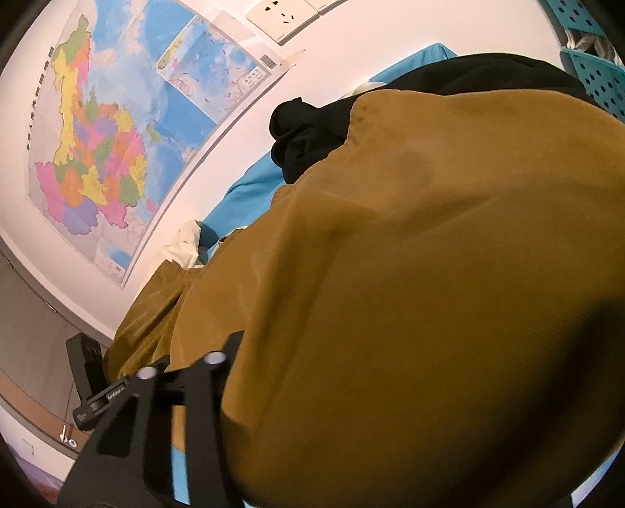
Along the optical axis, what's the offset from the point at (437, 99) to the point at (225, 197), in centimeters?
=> approx. 33.6 cm
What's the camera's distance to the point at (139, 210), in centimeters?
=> approx. 49.8 cm
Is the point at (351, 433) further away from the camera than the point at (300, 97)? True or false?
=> false
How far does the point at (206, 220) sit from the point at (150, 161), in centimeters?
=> approx. 19.6 cm
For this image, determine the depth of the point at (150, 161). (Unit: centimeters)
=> approx. 40.8 cm
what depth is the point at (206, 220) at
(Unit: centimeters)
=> approx. 51.7 cm
